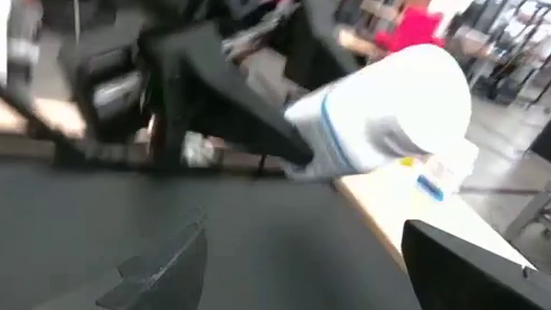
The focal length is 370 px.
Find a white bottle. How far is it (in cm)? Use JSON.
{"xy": [386, 113], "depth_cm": 13.9}
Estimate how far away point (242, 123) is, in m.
0.189
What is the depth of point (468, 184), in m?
3.221
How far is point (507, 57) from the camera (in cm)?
543.7
